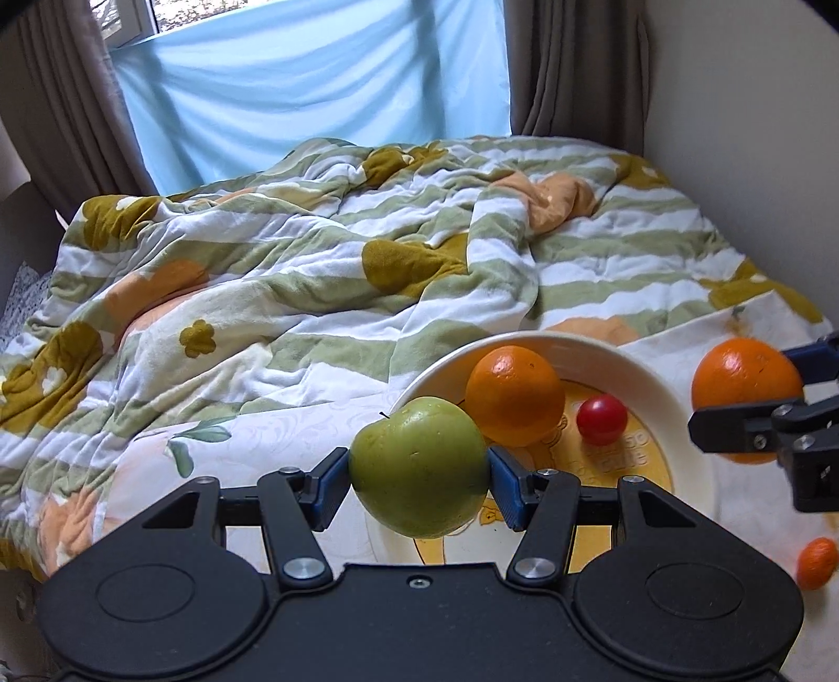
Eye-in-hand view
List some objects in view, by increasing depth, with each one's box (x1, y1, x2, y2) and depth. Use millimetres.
- red cherry tomato: [576, 393, 628, 446]; 209 mm
- white plate: [366, 332, 717, 573]; 235 mm
- striped floral blanket: [0, 137, 821, 574]; 598 mm
- light blue cloth: [111, 0, 510, 194]; 955 mm

